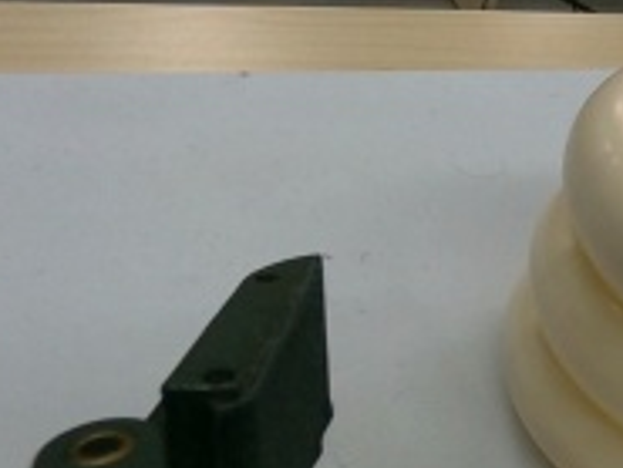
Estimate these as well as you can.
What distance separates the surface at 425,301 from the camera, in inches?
approx. 9.9 in

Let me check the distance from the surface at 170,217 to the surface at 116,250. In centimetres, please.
approx. 2.3 cm

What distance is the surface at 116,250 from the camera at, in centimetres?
approx. 26.5 cm

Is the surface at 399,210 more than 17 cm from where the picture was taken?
yes

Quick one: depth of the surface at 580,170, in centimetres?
approx. 16.1 cm

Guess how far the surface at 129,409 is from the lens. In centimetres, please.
approx. 22.0 cm

